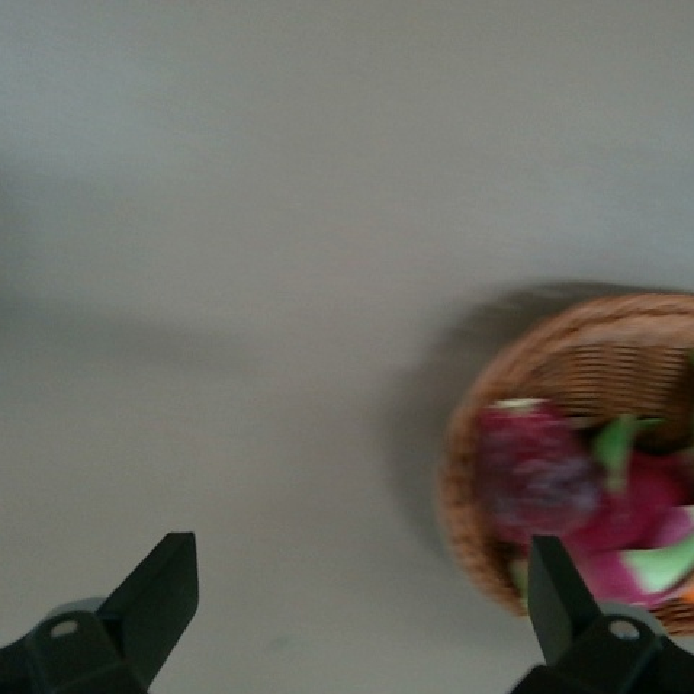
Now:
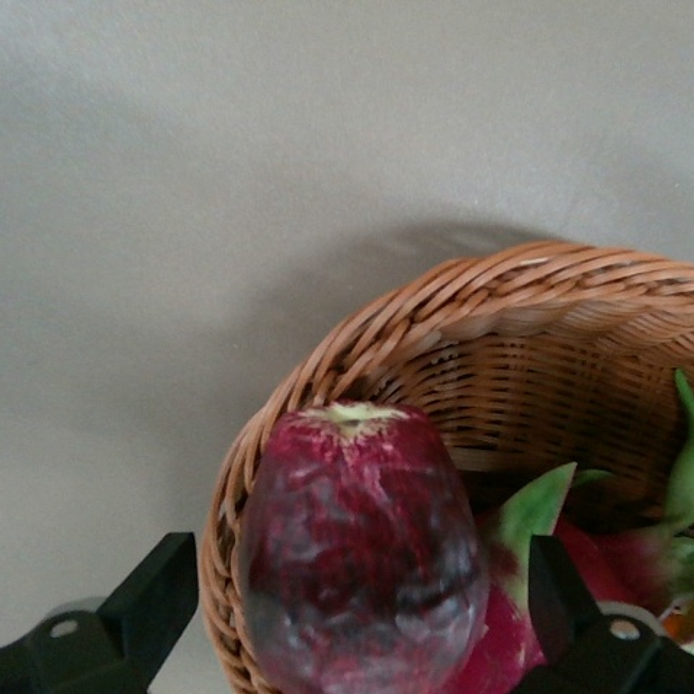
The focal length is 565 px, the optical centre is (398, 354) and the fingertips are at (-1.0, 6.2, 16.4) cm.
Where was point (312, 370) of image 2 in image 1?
[482, 385]
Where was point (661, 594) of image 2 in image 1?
out of view
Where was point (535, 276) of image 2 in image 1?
[592, 316]
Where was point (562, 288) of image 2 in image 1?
[609, 320]
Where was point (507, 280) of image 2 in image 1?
[577, 321]
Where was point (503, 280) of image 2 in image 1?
[574, 322]
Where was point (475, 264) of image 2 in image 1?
[556, 316]
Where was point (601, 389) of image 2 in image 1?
[646, 368]
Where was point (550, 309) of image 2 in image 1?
[605, 330]
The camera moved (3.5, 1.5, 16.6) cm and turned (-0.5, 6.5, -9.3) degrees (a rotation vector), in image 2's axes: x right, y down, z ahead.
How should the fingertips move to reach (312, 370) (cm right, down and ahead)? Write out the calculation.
Same point in image 1: (482, 385)
Lens distortion: small
Corrected for the turn = (482, 385) rotated by (0.5, -6.5, 9.3) degrees = (412, 388)
Disparity in x = 412 - 312 = 100 px
Pixels from centre = 412 - 398 = 14 px
Depth = (focal length × move right - pixels from centre × move ahead) / disparity = (565 × 3.5 - 14 × 16.6) / 100 = (1977.5 - 232.4) / 100 = 1745.1 / 100 = 17.5 cm
Right of the camera = (x - centre x) × depth / focal length = (312 - 398) × 17.5 / 565 = -2.7 cm
Down from the camera = (y - centre y) × depth / focal length = (370 - 354) × 17.5 / 565 = 0.5 cm
Offset = (right, down, depth) - fingertips = (-2.7, 0.5, 17.5) - (-1.0, 6.2, 16.4) = (-1.7, -5.7, 1.1) cm
Is that point where the fingertips would close? no
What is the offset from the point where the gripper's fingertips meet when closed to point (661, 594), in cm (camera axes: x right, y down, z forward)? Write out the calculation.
Same point in image 1: out of view, so can't triangulate
Depth by eye ≈ 23.1 cm
Right of the camera ≈ 10.9 cm
Down from the camera ≈ 9.9 cm
Offset = (right, down, depth) - fingertips = (10.9, 9.9, 23.1) - (-1.0, 6.2, 16.4) = (11.9, 3.7, 6.7) cm
Is that point where the fingertips would close? no
